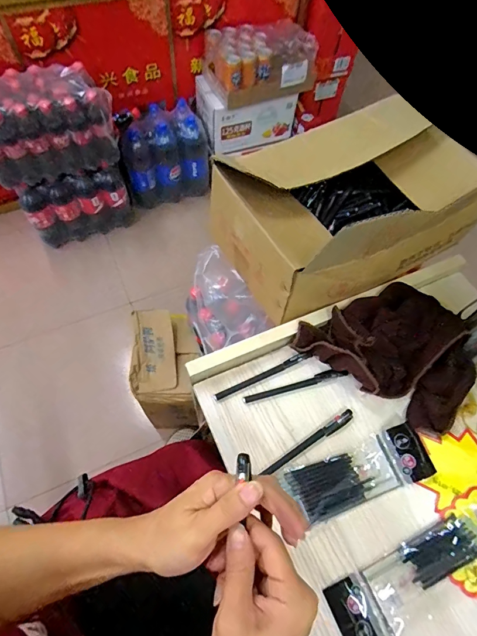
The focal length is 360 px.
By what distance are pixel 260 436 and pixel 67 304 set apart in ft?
3.424

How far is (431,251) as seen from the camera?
492 mm

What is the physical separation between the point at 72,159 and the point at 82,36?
1.103 feet

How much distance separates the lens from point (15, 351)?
3.859 ft

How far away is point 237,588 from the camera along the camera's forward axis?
9.70 inches

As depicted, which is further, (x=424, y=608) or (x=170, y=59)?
(x=170, y=59)

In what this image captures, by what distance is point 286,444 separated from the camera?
1.413ft

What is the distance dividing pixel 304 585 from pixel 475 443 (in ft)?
1.005

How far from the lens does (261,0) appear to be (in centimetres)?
112.7

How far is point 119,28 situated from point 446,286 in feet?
3.781

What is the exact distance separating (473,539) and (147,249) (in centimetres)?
126.9

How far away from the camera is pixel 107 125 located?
1.025 metres

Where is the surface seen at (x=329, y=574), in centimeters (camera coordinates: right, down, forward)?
(9.5, 26.5, 37.2)

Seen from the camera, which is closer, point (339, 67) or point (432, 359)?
point (432, 359)

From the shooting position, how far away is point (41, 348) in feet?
3.947

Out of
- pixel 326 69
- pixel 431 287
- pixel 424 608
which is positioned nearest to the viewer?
pixel 424 608

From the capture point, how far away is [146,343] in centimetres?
85.0

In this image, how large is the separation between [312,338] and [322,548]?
9.25 inches

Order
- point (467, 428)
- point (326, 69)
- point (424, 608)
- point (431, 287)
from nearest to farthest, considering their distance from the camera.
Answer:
point (424, 608) < point (467, 428) < point (431, 287) < point (326, 69)

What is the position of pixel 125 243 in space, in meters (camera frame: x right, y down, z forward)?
(-0.438, -0.289, 1.391)

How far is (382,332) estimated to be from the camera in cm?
44.7

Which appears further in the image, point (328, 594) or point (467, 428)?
point (467, 428)

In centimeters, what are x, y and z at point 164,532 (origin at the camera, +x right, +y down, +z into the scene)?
(-5.4, 15.7, 26.4)
